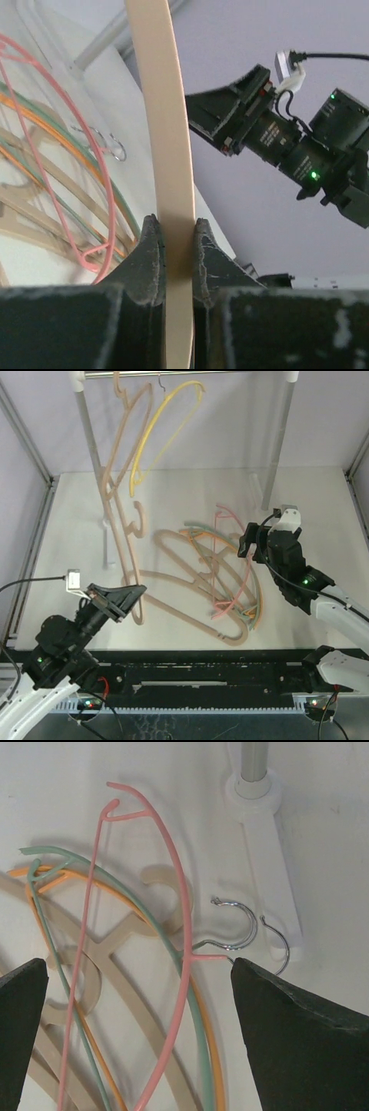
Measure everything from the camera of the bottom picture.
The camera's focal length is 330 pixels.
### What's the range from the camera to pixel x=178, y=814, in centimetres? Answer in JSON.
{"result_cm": 38.5}

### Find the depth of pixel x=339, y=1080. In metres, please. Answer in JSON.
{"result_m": 0.074}

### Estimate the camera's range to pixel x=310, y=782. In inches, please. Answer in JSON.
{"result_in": 14.7}

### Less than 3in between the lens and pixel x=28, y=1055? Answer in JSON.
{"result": false}

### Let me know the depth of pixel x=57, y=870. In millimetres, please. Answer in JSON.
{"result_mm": 364}

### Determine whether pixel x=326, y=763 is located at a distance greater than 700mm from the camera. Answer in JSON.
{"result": false}

